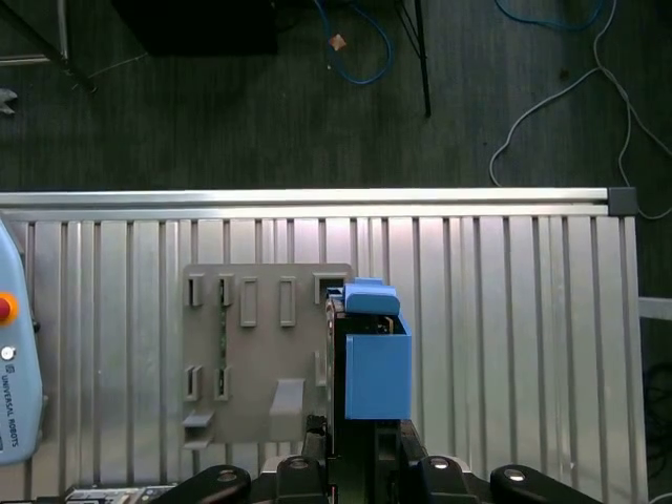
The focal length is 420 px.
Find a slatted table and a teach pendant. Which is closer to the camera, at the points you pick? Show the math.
Slatted table: pixel (504, 336), depth ~ 53.0 cm
Teach pendant: pixel (16, 358), depth ~ 45.6 cm
Depths: 45.6 < 53.0
Answer: teach pendant
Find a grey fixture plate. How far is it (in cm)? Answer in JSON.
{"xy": [253, 348], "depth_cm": 50.3}
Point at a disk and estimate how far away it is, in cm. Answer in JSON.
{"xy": [373, 358], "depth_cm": 12.1}
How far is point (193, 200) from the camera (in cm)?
51.4
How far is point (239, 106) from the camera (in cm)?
137.1
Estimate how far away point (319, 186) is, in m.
1.366
